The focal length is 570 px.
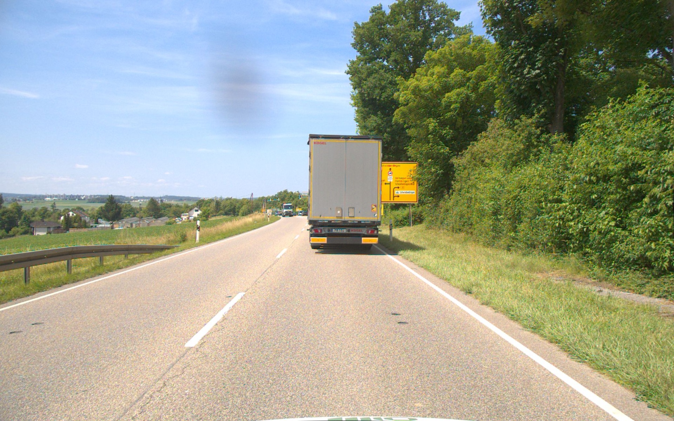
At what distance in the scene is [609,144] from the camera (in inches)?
523

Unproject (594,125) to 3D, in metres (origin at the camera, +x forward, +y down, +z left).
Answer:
(13.69, -1.87, -6.08)

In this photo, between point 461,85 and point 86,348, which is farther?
point 461,85

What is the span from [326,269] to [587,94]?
56.0 ft

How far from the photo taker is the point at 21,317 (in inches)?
346

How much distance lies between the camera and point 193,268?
15.5 meters

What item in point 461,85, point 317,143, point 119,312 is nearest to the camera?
point 119,312

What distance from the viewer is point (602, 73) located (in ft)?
88.5

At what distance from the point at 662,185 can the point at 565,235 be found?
3.74 m

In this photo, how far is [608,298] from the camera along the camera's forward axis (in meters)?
9.38

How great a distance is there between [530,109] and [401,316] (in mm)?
15393

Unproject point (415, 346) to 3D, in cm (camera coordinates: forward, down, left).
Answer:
(632, 148, -82)

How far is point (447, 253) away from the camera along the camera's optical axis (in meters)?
19.1

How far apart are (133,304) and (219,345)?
3.76 m

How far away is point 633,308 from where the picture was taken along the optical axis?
8.65m

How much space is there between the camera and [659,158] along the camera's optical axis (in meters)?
11.4

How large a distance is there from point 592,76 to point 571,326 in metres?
24.8

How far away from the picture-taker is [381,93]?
154 ft

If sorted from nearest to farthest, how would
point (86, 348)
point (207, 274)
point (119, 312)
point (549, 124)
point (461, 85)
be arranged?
1. point (86, 348)
2. point (119, 312)
3. point (207, 274)
4. point (549, 124)
5. point (461, 85)

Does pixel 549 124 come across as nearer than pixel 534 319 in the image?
No

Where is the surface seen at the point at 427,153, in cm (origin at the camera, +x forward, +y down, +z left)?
(3692, -334, -552)

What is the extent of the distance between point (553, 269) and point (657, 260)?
3372mm

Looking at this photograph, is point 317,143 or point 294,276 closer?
point 294,276
